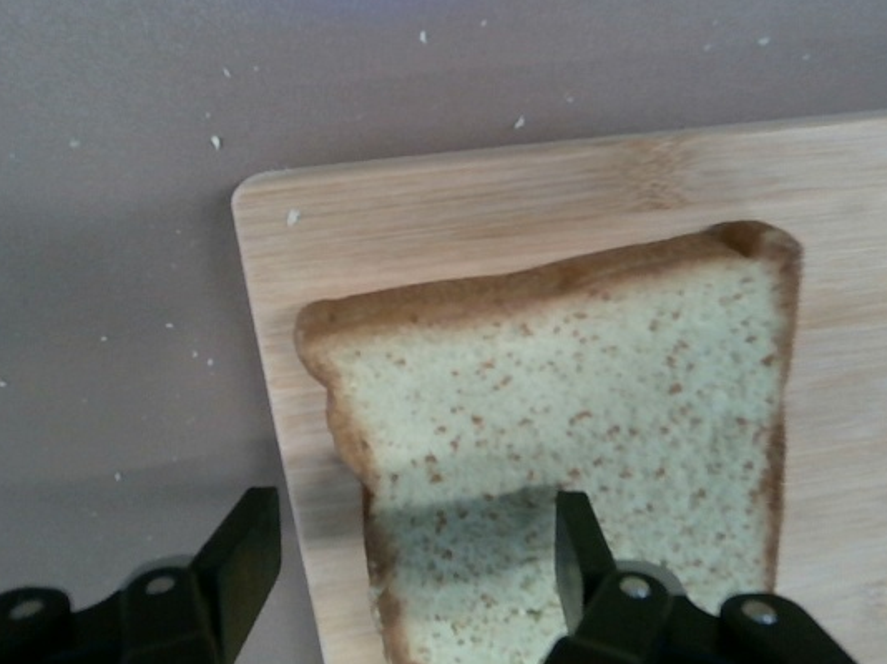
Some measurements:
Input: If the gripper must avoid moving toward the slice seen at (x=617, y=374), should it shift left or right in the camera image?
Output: left
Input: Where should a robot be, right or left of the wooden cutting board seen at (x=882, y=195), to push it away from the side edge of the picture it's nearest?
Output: right
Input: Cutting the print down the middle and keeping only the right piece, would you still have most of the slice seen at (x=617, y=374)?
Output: yes
